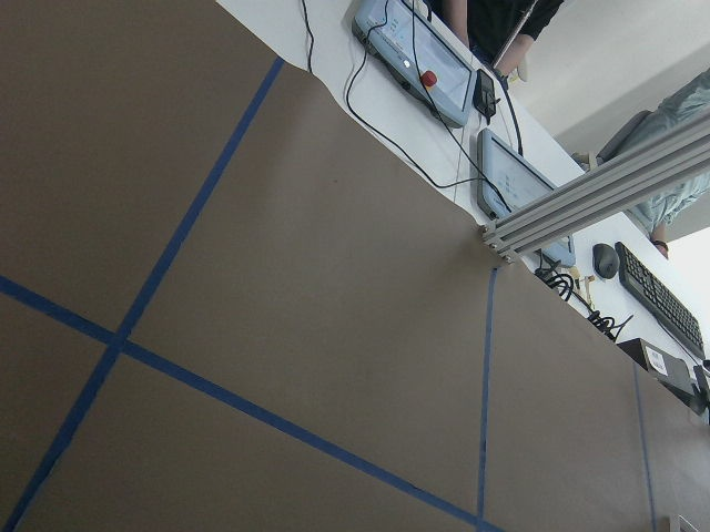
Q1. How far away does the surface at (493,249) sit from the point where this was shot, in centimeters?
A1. 75.0

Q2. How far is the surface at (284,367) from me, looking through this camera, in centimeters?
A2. 45.4

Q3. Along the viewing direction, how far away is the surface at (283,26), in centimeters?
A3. 81.8

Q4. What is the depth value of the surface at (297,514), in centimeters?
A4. 40.9

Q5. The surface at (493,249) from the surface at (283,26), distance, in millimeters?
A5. 482

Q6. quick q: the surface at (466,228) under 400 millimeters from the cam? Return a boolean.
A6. false

